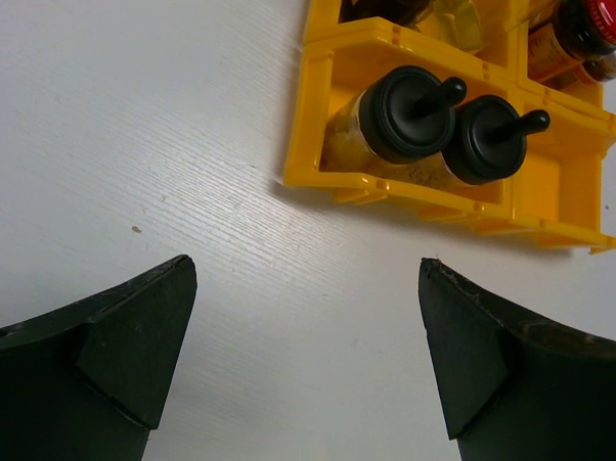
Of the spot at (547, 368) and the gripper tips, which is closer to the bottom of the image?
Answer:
the spot at (547, 368)
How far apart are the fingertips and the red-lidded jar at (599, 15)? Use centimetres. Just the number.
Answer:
32
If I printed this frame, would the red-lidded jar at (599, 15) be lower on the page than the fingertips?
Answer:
no
